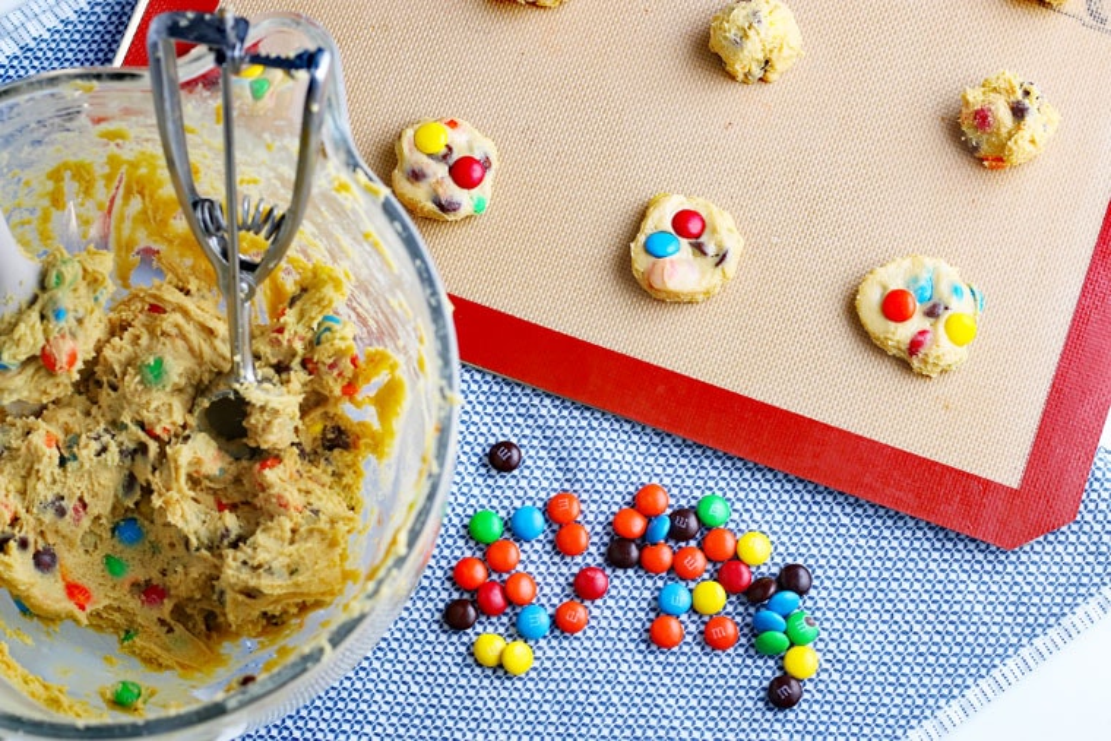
<question>Does the cookie dough at pixel (920, 313) measure wider than 8cm across?</question>
<answer>No.</answer>
